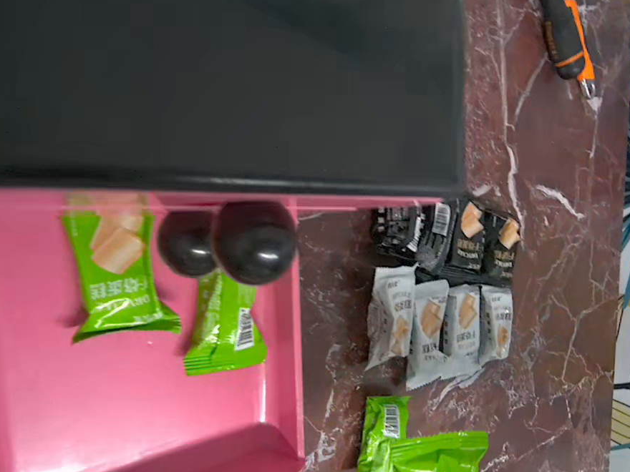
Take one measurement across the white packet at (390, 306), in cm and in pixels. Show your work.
Actual size ≈ 7.0 cm
Opposite edges: (387, 359), (393, 268)
Apparent size = √((393 - 387)² + (359 - 268)²) = 91 px
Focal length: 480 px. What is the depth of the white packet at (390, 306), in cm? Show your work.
Distance = focal length · actual size / apparent size = 480 · 7.0 / 91 = 36.9 cm
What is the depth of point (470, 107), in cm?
49.2
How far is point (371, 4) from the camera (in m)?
0.161
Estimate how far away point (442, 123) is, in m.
0.186
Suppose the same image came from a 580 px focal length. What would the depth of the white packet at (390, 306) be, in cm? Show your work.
Distance = focal length · actual size / apparent size = 580 · 7.0 / 91 = 44.6 cm
